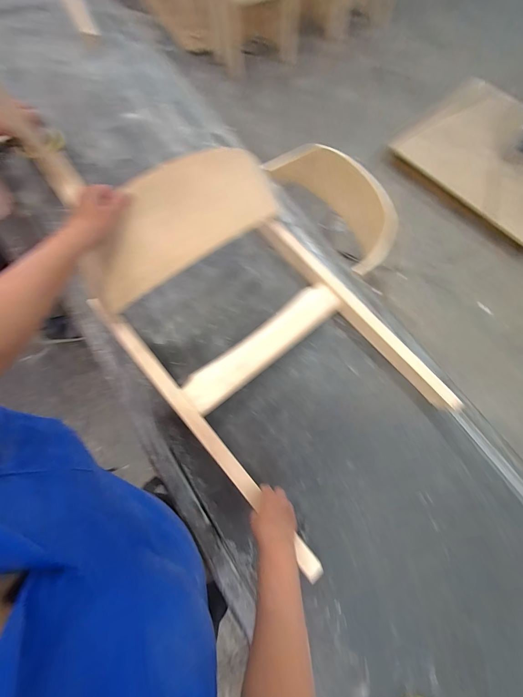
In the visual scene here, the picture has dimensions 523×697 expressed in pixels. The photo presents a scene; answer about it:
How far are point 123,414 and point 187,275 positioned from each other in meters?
0.383

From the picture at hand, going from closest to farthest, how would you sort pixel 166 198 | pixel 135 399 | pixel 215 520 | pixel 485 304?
pixel 166 198 < pixel 215 520 < pixel 135 399 < pixel 485 304

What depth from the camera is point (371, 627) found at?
0.546 metres

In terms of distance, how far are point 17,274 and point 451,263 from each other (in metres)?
1.873

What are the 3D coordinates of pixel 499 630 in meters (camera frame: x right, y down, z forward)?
(0.462, 0.546, 0.556)

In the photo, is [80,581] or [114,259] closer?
[80,581]

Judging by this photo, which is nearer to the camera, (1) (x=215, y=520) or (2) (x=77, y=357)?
(1) (x=215, y=520)

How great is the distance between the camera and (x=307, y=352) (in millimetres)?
724

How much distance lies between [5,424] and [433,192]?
198.0 cm

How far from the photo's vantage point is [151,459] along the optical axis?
637 millimetres

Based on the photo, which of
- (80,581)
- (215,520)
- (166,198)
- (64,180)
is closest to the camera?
(80,581)

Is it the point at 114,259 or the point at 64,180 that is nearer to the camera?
the point at 114,259

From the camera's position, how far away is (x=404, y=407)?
2.229 ft

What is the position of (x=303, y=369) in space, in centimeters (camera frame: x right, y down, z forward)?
(10.4, 5.3, 71.5)

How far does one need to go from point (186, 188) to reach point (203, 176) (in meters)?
0.041

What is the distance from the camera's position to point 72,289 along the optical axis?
0.743 m

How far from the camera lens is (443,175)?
1.527 meters

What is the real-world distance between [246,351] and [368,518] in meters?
0.441

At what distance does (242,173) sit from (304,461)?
62.3cm

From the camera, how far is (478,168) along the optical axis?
1.452 metres

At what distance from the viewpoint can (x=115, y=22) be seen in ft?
4.345

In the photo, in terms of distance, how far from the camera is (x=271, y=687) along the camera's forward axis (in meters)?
0.301

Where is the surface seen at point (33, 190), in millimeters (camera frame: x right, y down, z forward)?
(-699, -484, 880)
